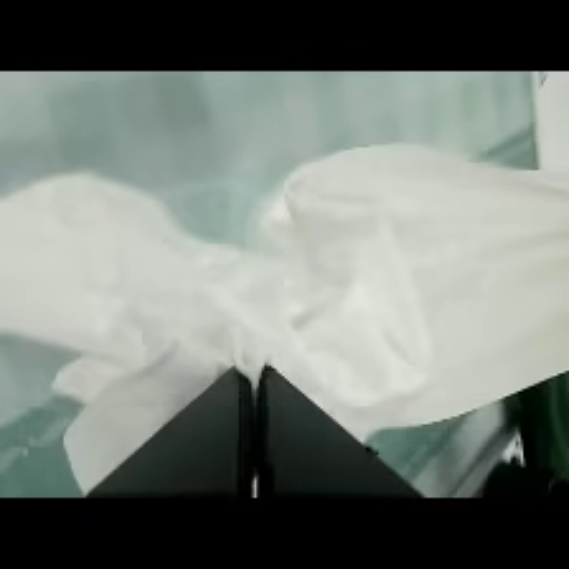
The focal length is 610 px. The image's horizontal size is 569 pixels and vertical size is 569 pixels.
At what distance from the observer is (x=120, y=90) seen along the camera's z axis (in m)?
0.39

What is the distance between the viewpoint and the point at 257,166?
0.47 meters

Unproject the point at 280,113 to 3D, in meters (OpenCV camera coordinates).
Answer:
(0.013, -0.144, 0.484)

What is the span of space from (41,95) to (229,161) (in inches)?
5.58

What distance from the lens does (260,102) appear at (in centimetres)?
47.1

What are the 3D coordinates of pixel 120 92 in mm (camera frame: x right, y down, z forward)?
(-93, -130, 393)

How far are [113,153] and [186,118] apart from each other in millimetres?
65

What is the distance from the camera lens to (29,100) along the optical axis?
1.167 feet

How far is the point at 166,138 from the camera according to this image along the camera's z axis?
1.369ft

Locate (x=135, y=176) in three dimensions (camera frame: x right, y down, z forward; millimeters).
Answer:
(-85, -78, 402)

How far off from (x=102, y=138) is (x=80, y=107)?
22 mm

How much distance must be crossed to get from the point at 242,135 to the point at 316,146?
78 millimetres

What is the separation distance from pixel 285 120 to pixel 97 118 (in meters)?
0.16

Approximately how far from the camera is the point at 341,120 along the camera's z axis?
0.53 m

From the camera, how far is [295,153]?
496 millimetres

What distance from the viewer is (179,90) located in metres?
0.42

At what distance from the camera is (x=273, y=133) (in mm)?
480
